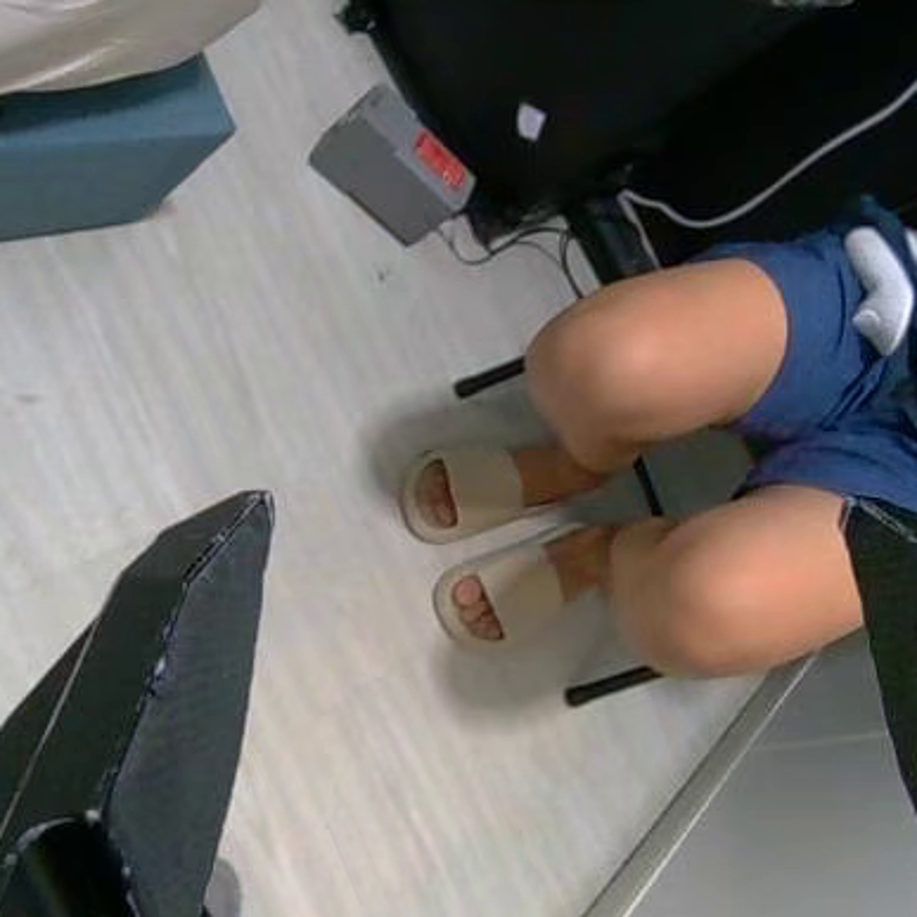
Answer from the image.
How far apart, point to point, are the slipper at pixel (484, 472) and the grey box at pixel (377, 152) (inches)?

Approx. 15.7 inches.

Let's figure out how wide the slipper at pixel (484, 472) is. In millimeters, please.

Approx. 140 millimeters.

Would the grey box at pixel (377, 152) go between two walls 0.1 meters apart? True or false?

False.

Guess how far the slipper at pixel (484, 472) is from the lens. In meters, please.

Approx. 1.109 meters.

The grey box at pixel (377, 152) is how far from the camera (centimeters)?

Approx. 113.6 centimeters.

